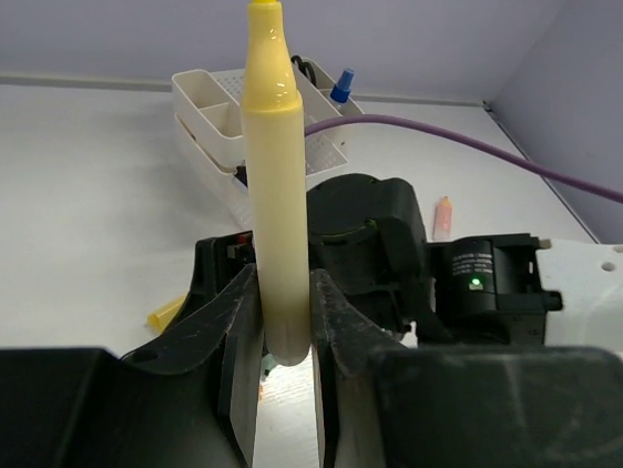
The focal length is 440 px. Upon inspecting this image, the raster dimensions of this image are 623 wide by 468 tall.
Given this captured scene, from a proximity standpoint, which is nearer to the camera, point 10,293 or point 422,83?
point 10,293

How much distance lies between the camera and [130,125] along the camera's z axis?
585 mm

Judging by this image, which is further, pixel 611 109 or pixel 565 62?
pixel 565 62

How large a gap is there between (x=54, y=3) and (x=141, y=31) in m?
0.11

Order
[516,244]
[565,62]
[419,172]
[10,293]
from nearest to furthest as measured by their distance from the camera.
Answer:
[516,244], [10,293], [419,172], [565,62]

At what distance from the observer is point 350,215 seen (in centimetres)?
24.7

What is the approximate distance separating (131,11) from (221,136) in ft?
1.02

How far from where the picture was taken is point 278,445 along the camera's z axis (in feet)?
1.30

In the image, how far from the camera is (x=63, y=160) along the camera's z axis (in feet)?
1.69

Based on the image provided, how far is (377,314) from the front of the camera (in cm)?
28.7

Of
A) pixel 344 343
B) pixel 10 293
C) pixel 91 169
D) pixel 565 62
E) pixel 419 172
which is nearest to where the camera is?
pixel 344 343

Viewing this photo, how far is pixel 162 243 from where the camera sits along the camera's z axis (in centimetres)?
49.1

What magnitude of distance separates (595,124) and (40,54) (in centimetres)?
95.1

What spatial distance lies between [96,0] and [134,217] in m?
0.30

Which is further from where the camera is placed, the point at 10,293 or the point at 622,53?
the point at 622,53

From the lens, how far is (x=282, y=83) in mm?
89

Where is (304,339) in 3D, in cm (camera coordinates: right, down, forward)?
(-0.1, 2.1, 8.4)

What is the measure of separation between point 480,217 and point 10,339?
652mm

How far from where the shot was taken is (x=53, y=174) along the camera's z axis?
498 mm

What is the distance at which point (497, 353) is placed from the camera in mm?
34

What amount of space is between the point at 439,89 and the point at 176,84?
0.65 m

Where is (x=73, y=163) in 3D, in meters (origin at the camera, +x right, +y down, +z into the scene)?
(-0.288, -0.085, 0.517)

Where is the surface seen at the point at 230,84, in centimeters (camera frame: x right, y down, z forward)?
(-11.0, -20.1, 57.9)
